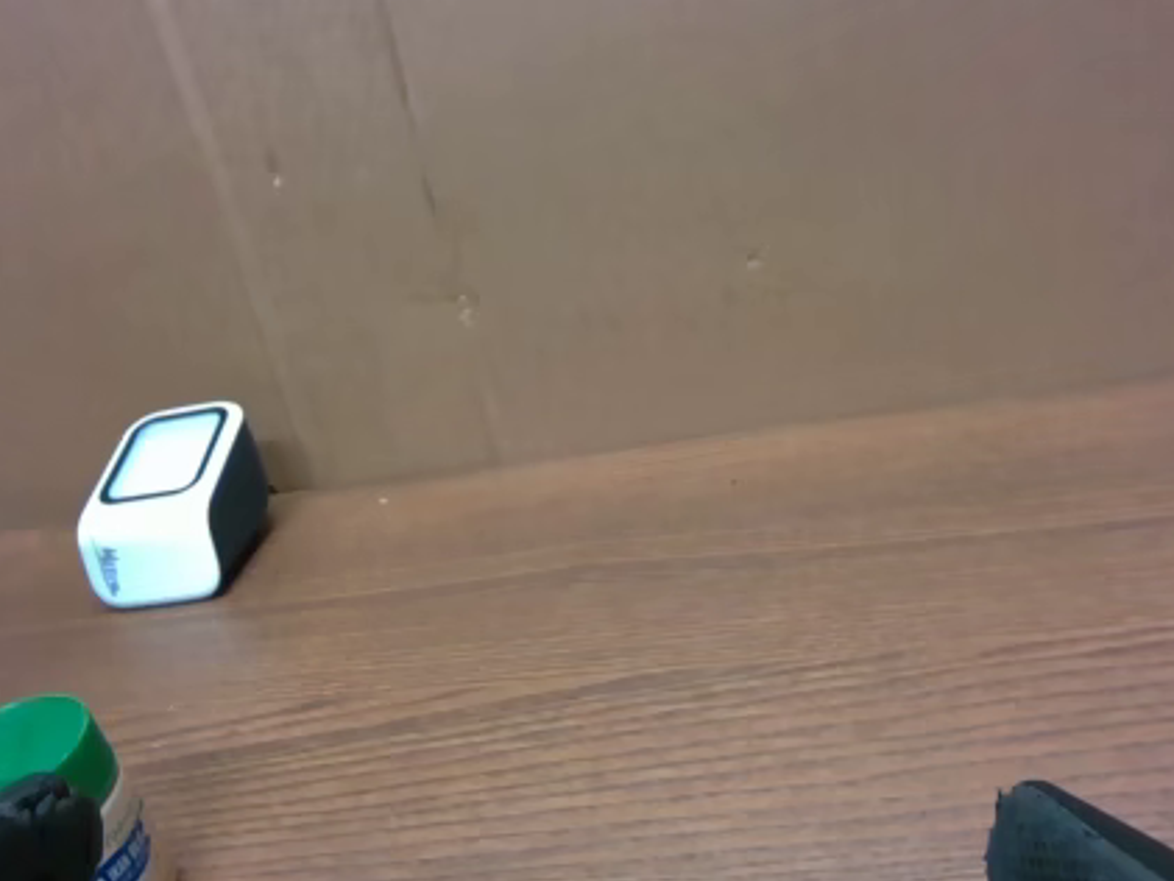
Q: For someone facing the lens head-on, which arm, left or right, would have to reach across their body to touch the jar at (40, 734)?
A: left
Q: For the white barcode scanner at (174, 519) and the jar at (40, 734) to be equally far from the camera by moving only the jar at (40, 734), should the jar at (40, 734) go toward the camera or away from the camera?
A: away from the camera
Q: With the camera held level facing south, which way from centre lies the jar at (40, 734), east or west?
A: east
